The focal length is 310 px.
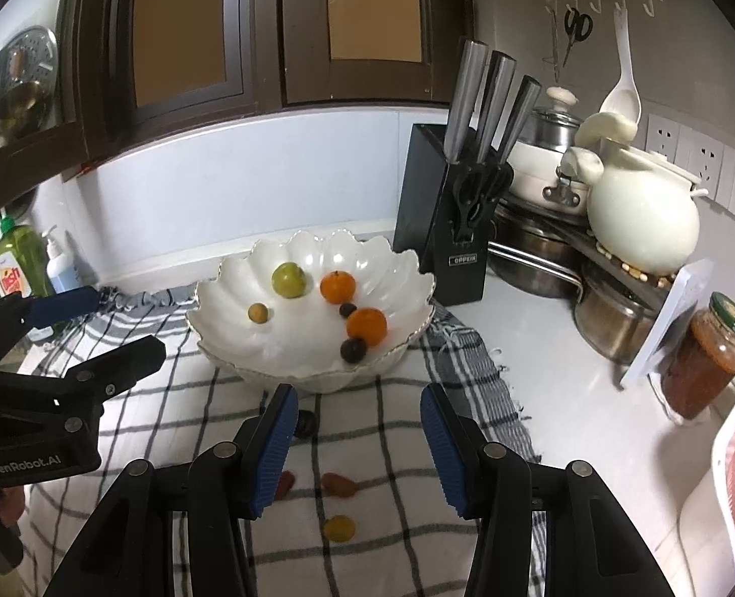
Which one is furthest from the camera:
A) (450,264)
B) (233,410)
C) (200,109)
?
(200,109)

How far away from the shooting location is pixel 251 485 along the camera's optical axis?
64 millimetres

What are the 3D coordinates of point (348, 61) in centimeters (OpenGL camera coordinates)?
(-2.9, 40.3, -41.4)

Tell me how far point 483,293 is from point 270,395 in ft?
1.08

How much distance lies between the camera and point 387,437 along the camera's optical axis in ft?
0.85

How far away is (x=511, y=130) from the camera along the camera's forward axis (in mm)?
267

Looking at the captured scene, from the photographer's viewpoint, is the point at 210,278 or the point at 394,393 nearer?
the point at 394,393

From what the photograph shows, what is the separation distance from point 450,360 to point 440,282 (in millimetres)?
108

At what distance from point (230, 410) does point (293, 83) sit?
488 millimetres

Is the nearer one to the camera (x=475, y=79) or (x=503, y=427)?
(x=475, y=79)

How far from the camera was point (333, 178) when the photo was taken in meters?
0.47

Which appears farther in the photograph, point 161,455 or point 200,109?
point 200,109

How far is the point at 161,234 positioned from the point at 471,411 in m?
0.52

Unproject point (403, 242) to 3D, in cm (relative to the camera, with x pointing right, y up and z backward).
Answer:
(5.4, 8.4, -45.8)

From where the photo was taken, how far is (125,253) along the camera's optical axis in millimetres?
426

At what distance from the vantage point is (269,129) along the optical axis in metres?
0.40

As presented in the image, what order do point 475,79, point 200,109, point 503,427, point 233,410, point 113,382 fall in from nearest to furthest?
point 113,382 → point 475,79 → point 503,427 → point 233,410 → point 200,109

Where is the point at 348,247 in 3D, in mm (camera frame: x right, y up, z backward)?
(-27, 75, -453)

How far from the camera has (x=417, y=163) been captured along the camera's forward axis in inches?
14.19

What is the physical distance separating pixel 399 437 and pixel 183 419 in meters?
0.22

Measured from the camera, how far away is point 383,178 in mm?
490

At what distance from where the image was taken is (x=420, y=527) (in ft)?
0.62

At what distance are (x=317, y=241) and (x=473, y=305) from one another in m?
0.25
